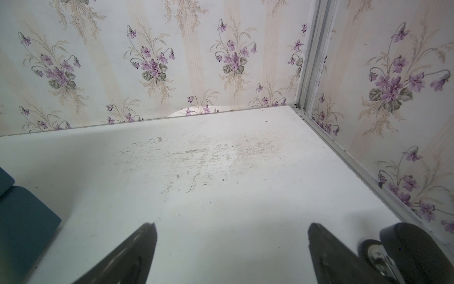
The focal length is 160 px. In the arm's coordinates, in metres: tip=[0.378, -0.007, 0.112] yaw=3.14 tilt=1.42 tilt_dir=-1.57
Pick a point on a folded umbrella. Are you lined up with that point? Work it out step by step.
Folded umbrella: at (417, 255)
Where the gripper would land if it went straight down: below the picture
Gap right in the picture ≈ 0.145 m
Gap up in the picture ≈ 0.005 m
Picture right, in the arm's axes = (cos(yaw), sin(yaw)) = (cos(3.14), sin(3.14)) = (-1.000, 0.002)
Picture up, in the arm's axes = (-sin(yaw), cos(yaw)) = (-0.002, -1.000)
Move = gap right × picture right + gap up × picture up = 0.145 × (-1.000, 0.002) + 0.005 × (-0.002, -1.000) = (-0.145, -0.005) m
New position = tip + move = (0.378, -0.007) + (-0.145, -0.005) = (0.233, -0.012) m
Length of the move = √((-0.145)² + (-0.005)²) = 0.145 m
Lined up (within 0.02 m)? 0.145 ≥ 0.02, so no
